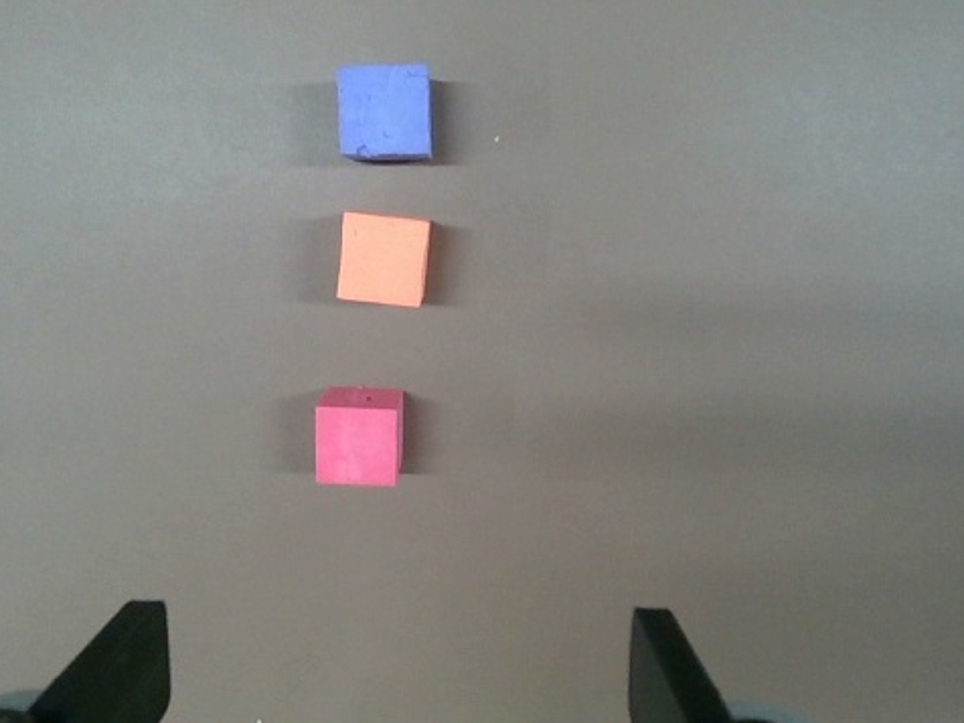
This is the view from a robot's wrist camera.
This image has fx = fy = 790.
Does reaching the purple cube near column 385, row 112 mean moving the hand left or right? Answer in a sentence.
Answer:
To center on the purple cube near column 385, row 112, the arm must translate left.
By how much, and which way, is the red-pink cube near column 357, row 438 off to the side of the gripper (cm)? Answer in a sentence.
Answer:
Compared with the fingertips, the red-pink cube near column 357, row 438 sits off to the side by 5.8 cm left.
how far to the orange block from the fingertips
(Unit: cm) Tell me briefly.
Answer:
The orange block sits 40.7 cm from the gripper's fingertips.
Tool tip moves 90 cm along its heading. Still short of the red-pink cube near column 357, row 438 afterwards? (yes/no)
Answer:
no
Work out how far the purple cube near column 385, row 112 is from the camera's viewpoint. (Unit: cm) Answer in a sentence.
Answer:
From where the picture was taken, the purple cube near column 385, row 112 is about 53.4 cm away.
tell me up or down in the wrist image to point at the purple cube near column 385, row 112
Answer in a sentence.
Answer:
For the fingers to point right at the purple cube near column 385, row 112, the wrist-cam view says move up.
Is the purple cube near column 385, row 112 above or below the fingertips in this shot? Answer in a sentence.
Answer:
The purple cube near column 385, row 112 appears above the fingertips in the shot.
